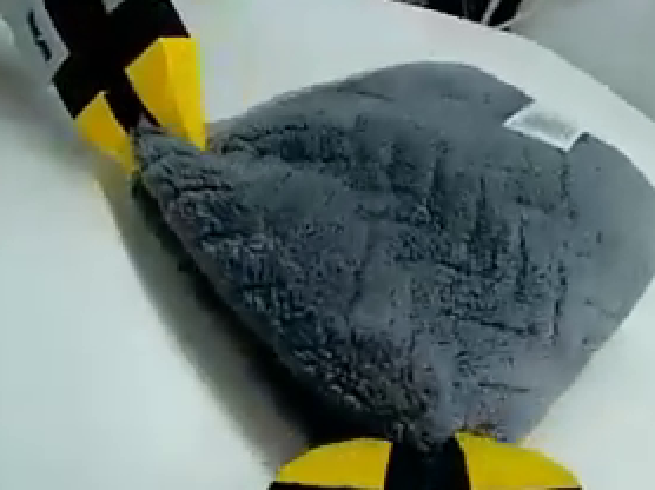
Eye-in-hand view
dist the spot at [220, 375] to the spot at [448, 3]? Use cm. 253.8 centimeters
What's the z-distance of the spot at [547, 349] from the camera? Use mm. 149 millimeters
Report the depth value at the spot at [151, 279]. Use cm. 17.3 centimeters
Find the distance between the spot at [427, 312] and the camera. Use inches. 5.9 inches
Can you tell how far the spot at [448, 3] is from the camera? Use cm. 225.9 centimeters
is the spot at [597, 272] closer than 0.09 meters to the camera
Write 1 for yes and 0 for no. 0
